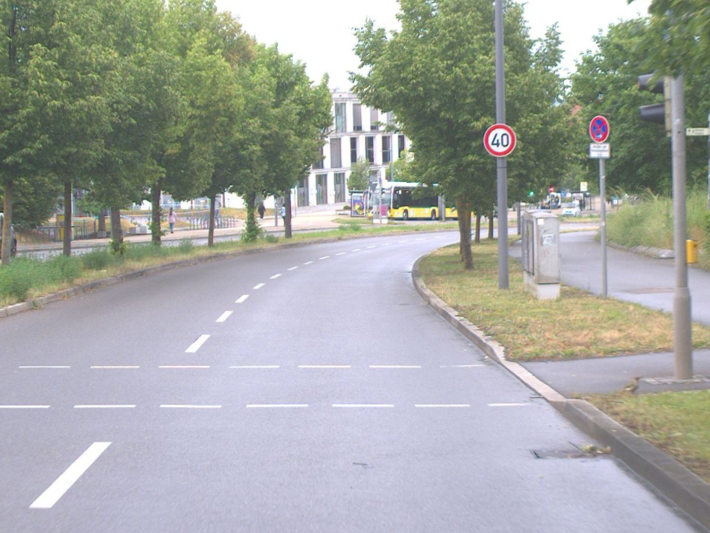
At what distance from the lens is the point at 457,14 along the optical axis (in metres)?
43.9

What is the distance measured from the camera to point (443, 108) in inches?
1732

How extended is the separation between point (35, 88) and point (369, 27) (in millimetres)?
10720

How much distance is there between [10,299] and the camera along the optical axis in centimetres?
3138

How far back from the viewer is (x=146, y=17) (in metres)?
45.4

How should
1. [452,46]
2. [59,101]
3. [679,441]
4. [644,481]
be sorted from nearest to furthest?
[644,481]
[679,441]
[59,101]
[452,46]

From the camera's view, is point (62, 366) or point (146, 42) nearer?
point (62, 366)

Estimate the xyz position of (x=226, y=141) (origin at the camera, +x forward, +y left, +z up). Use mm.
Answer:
(59846, 3910, 3802)

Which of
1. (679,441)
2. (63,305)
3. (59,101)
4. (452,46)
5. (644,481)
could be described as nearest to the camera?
(644,481)

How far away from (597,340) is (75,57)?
18288 mm

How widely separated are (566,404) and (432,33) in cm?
3043

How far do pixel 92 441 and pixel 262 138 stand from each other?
56.9 metres

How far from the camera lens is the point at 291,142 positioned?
237 ft

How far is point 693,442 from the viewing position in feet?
41.0

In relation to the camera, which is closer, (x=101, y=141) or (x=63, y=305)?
(x=63, y=305)

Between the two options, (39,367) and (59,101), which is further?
(59,101)

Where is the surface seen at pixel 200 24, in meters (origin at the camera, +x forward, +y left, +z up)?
(54.65, 4.30, 6.68)

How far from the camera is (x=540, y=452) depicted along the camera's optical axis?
42.9 ft

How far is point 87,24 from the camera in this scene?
37339 millimetres

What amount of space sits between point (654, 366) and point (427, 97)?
2550cm

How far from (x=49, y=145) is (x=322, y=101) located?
43387 millimetres

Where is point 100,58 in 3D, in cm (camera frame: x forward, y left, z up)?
(3760, 487, 395)

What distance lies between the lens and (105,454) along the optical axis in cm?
1299
